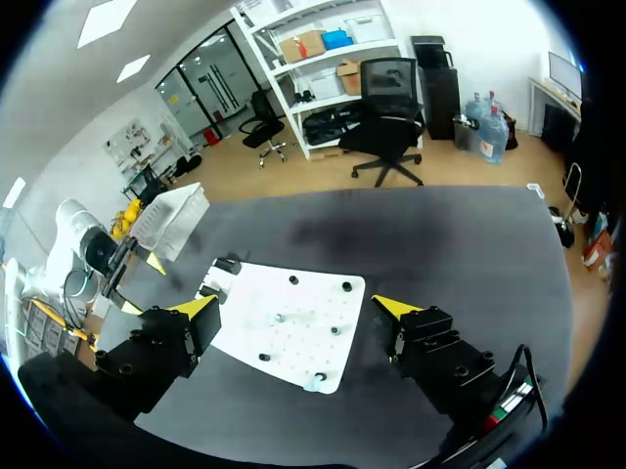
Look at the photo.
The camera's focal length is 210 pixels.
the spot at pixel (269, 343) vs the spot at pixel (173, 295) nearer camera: The spot at pixel (269, 343).
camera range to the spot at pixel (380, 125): 1278 millimeters.
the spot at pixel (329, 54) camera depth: 1177 millimeters.
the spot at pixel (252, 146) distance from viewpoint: 2089 millimeters.
